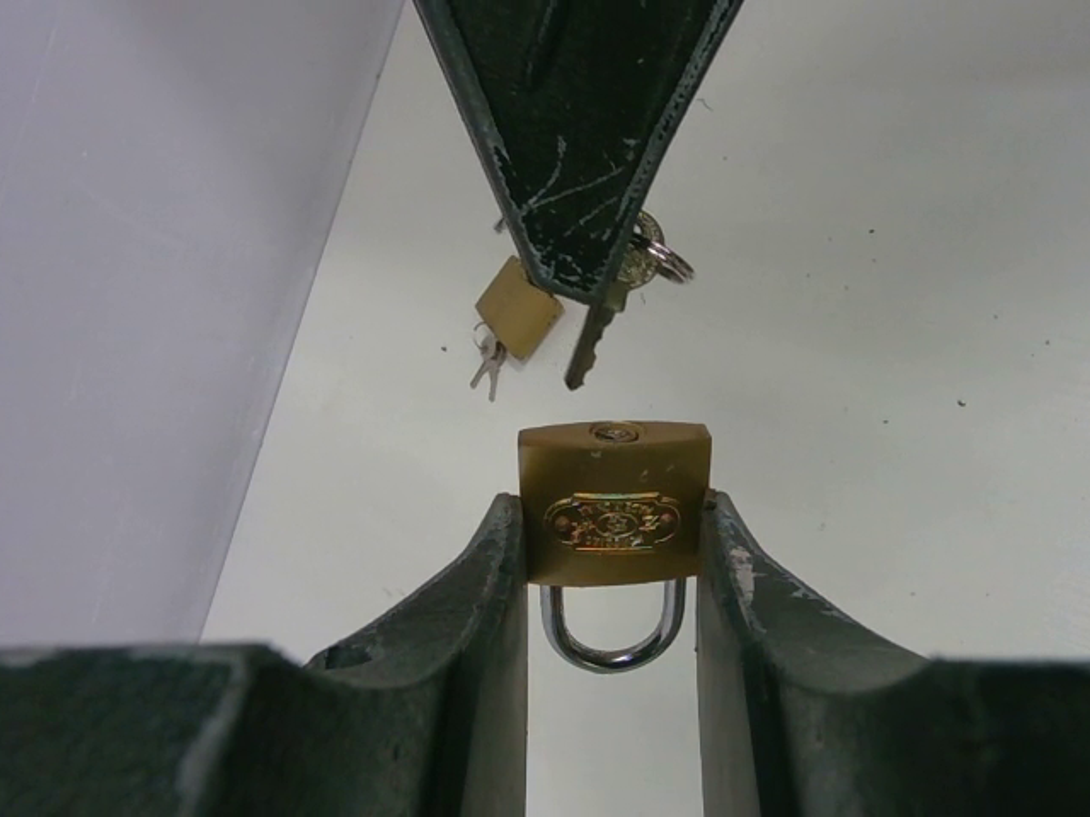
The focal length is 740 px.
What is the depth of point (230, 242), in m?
0.683
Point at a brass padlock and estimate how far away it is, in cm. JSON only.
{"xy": [610, 475], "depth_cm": 13.7}
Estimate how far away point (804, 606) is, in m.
0.087
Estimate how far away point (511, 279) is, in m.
0.547
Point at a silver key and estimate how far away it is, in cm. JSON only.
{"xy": [494, 353], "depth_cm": 55.7}
